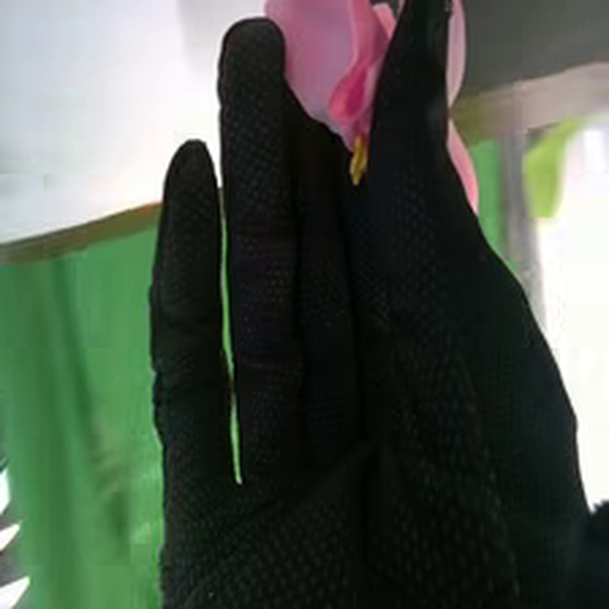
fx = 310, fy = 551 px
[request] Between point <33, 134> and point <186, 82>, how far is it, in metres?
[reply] 0.091
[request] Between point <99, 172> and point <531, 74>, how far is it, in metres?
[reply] 0.404
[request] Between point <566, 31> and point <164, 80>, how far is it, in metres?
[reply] 0.327
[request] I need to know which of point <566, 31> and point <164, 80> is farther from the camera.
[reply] point <566, 31>
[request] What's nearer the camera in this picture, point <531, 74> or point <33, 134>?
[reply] point <33, 134>
